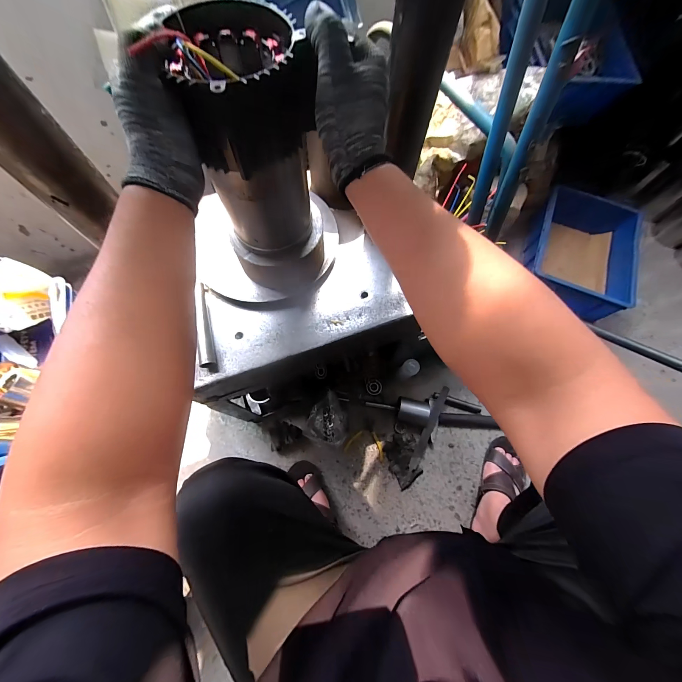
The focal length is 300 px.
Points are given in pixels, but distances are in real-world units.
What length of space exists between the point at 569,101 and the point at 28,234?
5.439 feet

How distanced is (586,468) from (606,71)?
1.315m

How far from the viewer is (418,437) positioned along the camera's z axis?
0.853 metres

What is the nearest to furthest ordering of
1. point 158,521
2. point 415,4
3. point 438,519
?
1. point 158,521
2. point 415,4
3. point 438,519

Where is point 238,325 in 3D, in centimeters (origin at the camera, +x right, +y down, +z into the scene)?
(-17.5, -2.6, 50.4)

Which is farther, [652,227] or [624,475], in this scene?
[652,227]

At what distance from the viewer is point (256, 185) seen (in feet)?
1.069

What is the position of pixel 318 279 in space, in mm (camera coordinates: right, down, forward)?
(-39, -108, 520)

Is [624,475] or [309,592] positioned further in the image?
[309,592]

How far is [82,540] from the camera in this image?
16.8 cm

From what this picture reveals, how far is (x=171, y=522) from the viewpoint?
221 millimetres

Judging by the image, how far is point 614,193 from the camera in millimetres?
1198

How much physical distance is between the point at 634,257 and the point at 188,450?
1.480m

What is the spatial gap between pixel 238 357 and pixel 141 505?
296 millimetres

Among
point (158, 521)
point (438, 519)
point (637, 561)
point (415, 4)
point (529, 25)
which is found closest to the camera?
point (637, 561)

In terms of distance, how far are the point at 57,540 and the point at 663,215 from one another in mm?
1809

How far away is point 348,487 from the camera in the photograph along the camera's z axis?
2.693 ft

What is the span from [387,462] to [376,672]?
652mm

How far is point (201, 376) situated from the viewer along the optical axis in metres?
0.472

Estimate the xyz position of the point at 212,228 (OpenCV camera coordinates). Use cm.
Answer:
(-24.7, -21.6, 56.8)

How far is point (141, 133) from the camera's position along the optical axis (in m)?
0.246

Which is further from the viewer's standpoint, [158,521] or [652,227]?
[652,227]

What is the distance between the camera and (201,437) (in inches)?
33.55
